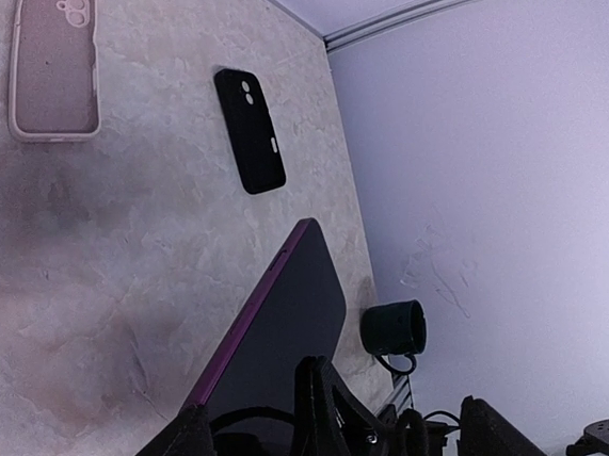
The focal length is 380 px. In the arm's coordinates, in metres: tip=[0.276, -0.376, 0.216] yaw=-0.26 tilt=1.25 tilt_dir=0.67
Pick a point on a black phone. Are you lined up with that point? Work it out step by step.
Black phone: at (238, 87)
Going straight down, the gripper lands at: (233, 416)
Offset right in the image ≈ 0.126 m
Offset up in the image ≈ 0.338 m
Image right, in the arm's axes = (cos(yaw), sin(yaw)) = (cos(-0.26), sin(-0.26)) = (0.966, -0.257)
Image up, in the arm's axes = (-sin(yaw), cos(yaw)) = (0.257, 0.966)
Move = offset right * image right + offset up * image up = 0.126 * (0.966, -0.257) + 0.338 * (0.257, 0.966) = (0.209, 0.294) m
Target = tip + move = (0.276, -0.376) + (0.209, 0.294) = (0.485, -0.082) m
Length of the move = sqrt(0.209^2 + 0.294^2) = 0.361 m
Lined up (within 0.02 m)? 0.361 >= 0.02, so no
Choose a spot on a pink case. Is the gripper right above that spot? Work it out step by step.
Pink case: at (53, 71)
Going straight down, the gripper lands at: (233, 416)
Offset right in the image ≈ -0.068 m
Offset up in the image ≈ 0.214 m
Image right, in the arm's axes = (cos(yaw), sin(yaw)) = (cos(-0.26), sin(-0.26)) = (0.966, -0.257)
Image up, in the arm's axes = (-sin(yaw), cos(yaw)) = (0.257, 0.966)
Move = offset right * image right + offset up * image up = -0.068 * (0.966, -0.257) + 0.214 * (0.257, 0.966) = (-0.011, 0.224) m
Target = tip + move = (0.276, -0.376) + (-0.011, 0.224) = (0.265, -0.152) m
Length of the move = sqrt((-0.011)^2 + 0.224^2) = 0.224 m
Lined up (within 0.02 m)? 0.224 >= 0.02, so no
